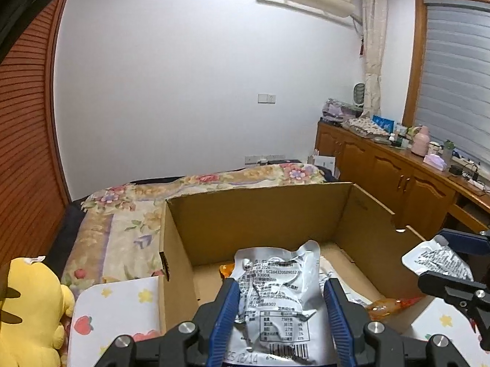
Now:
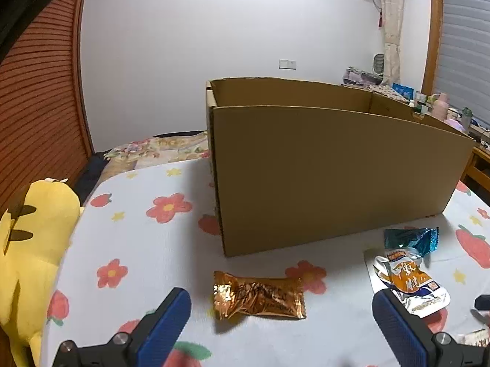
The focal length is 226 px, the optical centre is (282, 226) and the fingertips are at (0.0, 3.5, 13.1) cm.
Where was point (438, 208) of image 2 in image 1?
[407, 323]
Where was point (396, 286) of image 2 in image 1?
out of view
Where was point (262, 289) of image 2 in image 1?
out of view
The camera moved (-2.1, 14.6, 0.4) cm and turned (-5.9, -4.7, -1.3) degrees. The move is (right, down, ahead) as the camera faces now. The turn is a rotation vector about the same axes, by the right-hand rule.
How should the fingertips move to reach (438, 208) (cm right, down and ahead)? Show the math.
Match in image 1: (407, 323)
Lens distortion: too large to triangulate
Depth by eye ≈ 25.4 cm
Right of the camera ≈ 21.2 cm
Down from the camera ≈ -2.5 cm
Offset = (right, down, depth) - fingertips = (21.2, -2.5, 25.4) - (0.0, 3.5, 13.1) = (21.2, -6.0, 12.3) cm
Is that point where the fingertips would close? no
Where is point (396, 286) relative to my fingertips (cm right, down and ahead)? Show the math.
Match in image 1: out of view, so can't triangulate
Depth by eye ≈ 16.4 cm
Right of the camera ≈ 9.3 cm
Down from the camera ≈ 5.0 cm
Offset = (right, down, depth) - fingertips = (9.3, 5.0, 16.4) - (0.0, 3.5, 13.1) = (9.3, 1.5, 3.3) cm
Is that point where the fingertips would close? no
